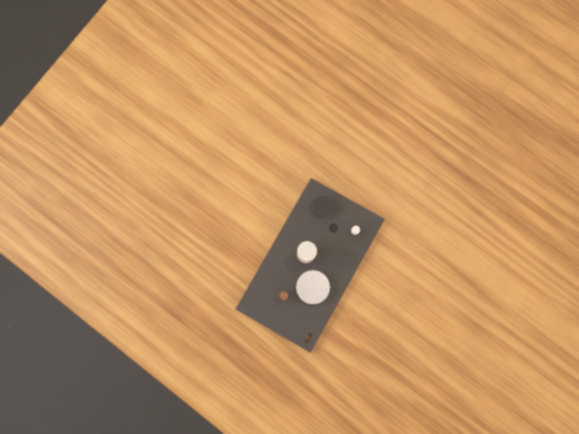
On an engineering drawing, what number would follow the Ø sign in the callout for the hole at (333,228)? 10mm
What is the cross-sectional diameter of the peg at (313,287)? 36mm
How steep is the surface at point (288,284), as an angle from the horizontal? 0°
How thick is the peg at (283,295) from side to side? 9mm
